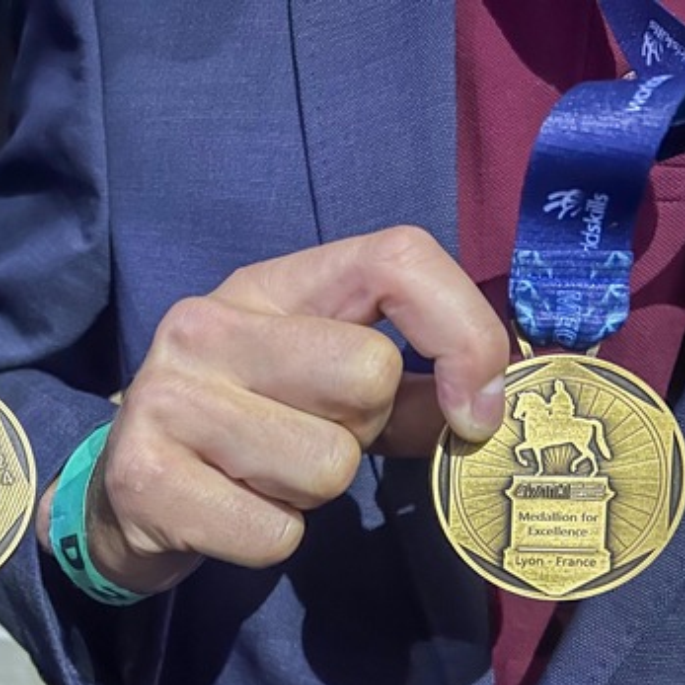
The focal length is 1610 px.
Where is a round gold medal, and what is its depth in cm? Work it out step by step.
Pixel: (565, 480)
Edge pixels: (462, 557), (664, 405)
Size in the image = sqrt((664 - 462)**2 + (557 - 405)**2) = 253 px
Real size ~ 6.9 cm
Depth = focal length * real size / size in the image = 1610 * 6.9 / 253 = 43.9 cm
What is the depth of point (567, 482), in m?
0.443
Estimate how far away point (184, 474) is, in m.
0.441
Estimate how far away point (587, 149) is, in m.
0.427
